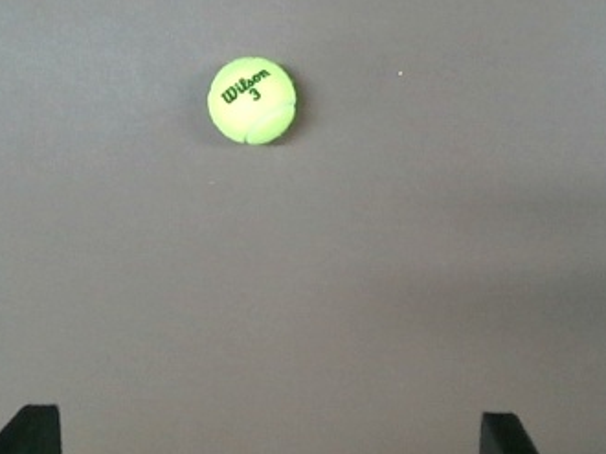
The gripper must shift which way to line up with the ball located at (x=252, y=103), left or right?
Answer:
Left, judging by the image.
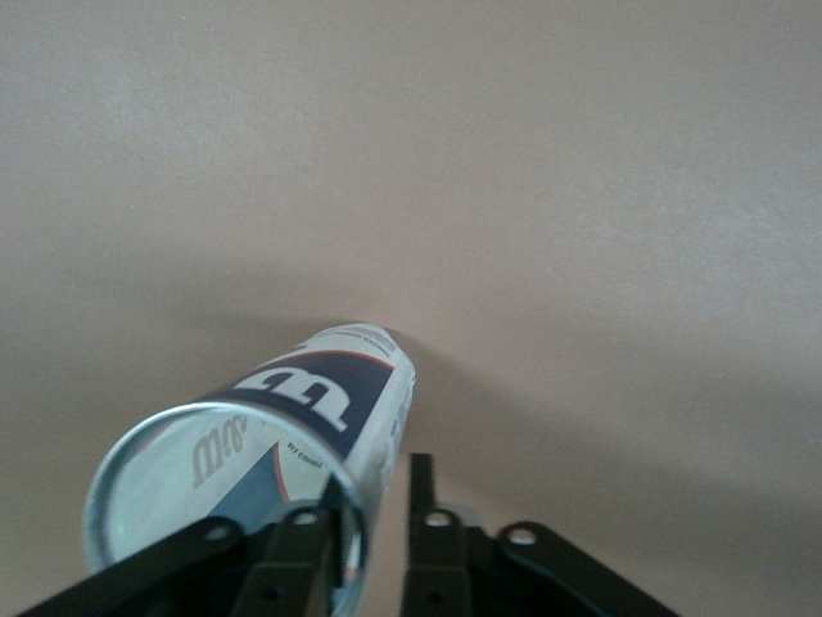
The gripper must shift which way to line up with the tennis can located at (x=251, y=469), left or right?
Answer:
Left, judging by the image.
